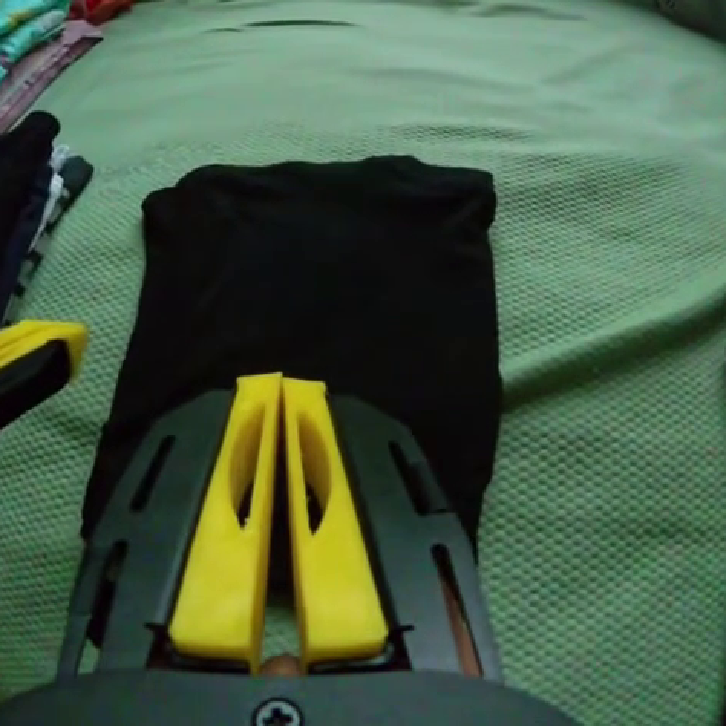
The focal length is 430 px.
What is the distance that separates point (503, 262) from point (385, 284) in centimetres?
12.0

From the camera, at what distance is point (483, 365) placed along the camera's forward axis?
0.298 meters

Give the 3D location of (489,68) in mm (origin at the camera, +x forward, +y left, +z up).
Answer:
(566, -206, 447)

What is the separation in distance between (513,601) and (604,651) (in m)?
0.080

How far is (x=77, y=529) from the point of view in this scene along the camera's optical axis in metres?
0.258

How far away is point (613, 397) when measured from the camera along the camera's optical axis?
0.310m

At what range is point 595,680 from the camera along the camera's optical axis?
21.8cm

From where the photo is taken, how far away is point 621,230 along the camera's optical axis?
40.3 cm

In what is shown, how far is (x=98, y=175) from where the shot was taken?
0.433m

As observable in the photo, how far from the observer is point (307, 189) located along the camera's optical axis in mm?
369

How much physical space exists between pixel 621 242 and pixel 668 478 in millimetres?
237

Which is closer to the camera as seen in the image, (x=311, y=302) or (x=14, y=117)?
(x=311, y=302)

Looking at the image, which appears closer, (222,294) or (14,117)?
(222,294)

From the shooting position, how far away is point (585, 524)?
27.2 centimetres

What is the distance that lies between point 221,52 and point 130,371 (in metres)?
0.625

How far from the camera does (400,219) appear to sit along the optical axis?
355 millimetres

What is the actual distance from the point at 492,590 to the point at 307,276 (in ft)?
0.865

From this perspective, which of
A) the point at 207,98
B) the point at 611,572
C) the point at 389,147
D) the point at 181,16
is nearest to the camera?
the point at 611,572

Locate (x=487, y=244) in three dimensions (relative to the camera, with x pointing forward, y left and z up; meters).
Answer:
(0.346, -0.105, 0.098)

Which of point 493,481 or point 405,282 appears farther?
point 405,282

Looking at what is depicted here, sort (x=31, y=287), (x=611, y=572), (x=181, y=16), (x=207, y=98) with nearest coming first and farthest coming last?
(x=611, y=572), (x=31, y=287), (x=207, y=98), (x=181, y=16)

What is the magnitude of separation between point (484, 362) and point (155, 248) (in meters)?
0.295

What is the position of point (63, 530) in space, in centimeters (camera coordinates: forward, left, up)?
(25.7, 22.5, -12.6)
